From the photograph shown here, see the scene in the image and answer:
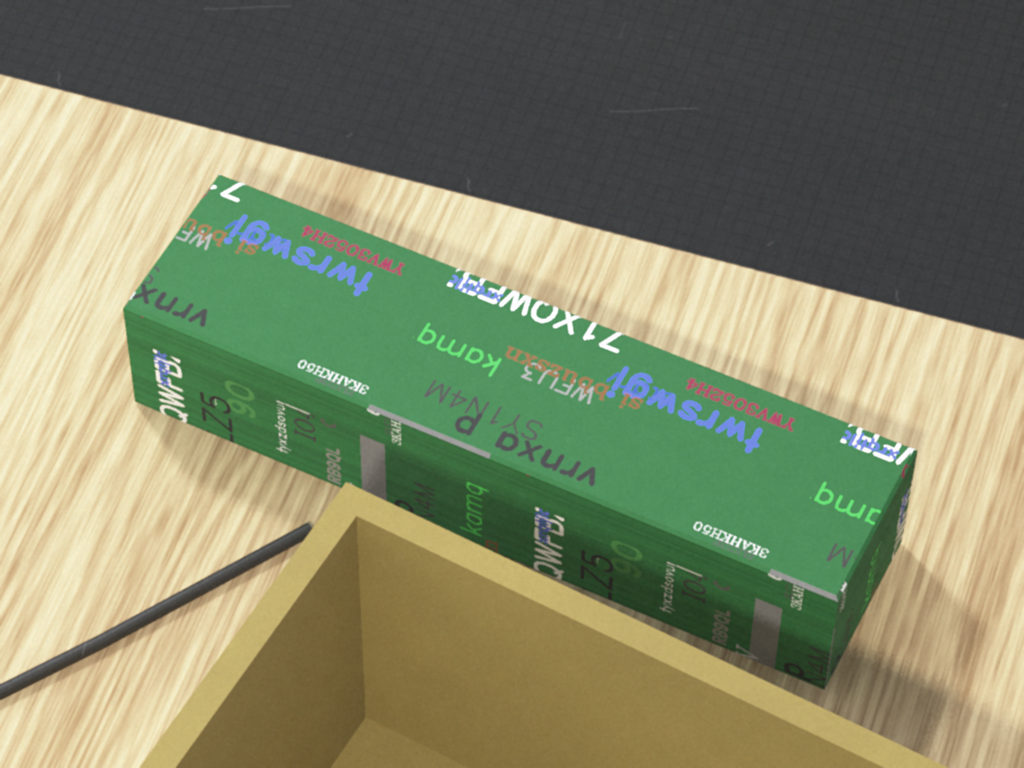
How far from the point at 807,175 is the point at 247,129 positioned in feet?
1.006

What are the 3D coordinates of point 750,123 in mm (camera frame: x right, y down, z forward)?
(131, -143, 1938)

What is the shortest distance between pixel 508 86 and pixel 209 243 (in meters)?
1.142

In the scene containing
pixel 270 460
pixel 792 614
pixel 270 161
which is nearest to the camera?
pixel 792 614

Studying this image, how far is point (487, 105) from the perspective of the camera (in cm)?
194.4

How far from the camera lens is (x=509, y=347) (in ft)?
2.633

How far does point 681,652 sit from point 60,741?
159 mm

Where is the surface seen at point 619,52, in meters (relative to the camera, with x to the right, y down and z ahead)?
(0.060, -0.185, 1.968)

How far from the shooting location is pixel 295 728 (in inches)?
29.23

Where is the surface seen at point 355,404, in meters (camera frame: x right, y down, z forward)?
(-0.035, 0.005, 0.794)

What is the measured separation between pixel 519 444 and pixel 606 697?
8.3cm

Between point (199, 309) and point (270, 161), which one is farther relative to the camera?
point (270, 161)

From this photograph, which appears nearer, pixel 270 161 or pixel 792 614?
pixel 792 614

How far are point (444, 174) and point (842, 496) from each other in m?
1.149

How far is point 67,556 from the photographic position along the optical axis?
0.813m

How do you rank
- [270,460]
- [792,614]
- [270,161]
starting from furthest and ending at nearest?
[270,161]
[270,460]
[792,614]

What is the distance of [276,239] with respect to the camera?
0.821 metres

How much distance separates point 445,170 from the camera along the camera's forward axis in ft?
6.284

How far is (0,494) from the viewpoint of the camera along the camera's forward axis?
823 millimetres

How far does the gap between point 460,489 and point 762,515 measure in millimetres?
71

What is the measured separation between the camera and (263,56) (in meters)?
1.964

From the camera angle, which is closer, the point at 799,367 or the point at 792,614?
the point at 792,614

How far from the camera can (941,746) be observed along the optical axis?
785 millimetres
